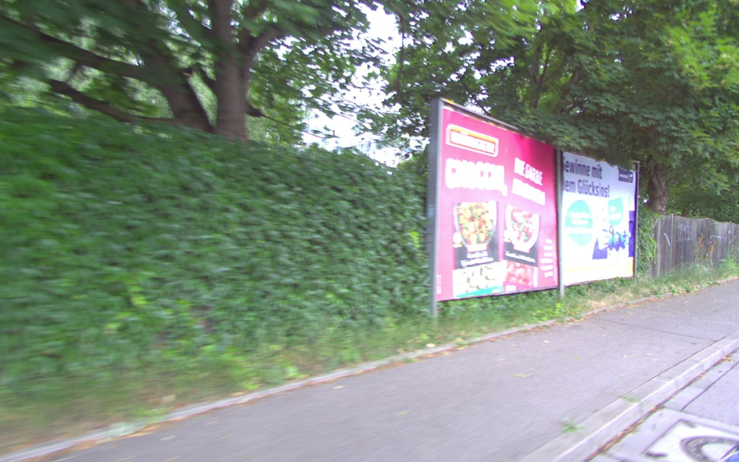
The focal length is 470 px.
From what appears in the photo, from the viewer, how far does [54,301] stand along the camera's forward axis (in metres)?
3.33

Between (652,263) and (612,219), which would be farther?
(652,263)

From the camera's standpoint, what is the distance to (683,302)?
9.42 metres

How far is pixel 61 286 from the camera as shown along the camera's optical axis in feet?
11.1

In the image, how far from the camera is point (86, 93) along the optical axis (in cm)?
455

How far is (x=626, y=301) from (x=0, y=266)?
9600mm

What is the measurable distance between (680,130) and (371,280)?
5.08 metres

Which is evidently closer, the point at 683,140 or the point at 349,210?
the point at 349,210

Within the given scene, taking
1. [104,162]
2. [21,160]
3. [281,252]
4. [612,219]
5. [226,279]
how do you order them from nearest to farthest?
[21,160] → [104,162] → [226,279] → [281,252] → [612,219]

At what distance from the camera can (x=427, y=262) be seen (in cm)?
629

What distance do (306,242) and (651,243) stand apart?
425 inches

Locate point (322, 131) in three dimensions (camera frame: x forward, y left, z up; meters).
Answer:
(6.52, 0.66, 1.35)

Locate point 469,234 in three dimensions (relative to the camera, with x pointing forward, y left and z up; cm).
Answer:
(685, -146, -5)

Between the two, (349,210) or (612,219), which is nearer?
(349,210)

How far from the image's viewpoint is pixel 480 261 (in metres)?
7.02

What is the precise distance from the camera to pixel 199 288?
416 cm

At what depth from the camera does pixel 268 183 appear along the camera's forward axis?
5.01 meters

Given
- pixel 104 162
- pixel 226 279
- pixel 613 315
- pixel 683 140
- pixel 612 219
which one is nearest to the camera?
pixel 104 162

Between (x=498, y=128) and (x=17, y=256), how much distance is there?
638cm

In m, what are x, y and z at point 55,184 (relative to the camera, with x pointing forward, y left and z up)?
(3.40, 2.34, 0.33)

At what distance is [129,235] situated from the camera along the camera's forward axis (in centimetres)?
379

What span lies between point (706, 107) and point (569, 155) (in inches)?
98.9

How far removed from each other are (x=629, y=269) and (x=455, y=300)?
6497 millimetres
